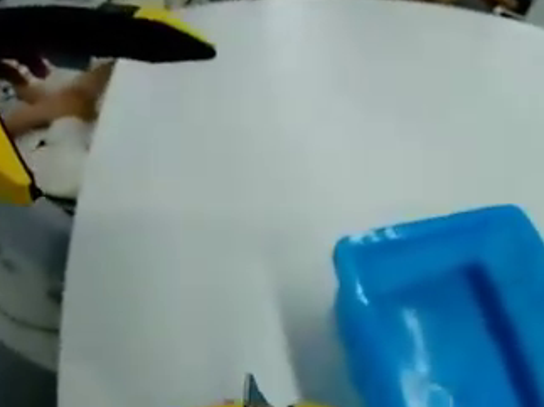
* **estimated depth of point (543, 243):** 156 millimeters
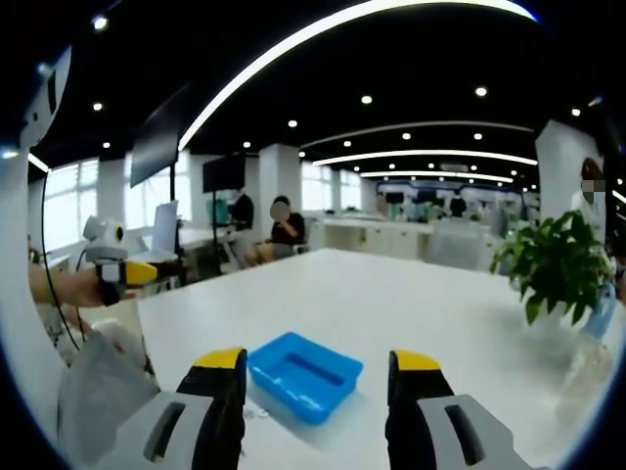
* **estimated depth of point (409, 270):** 908 millimeters
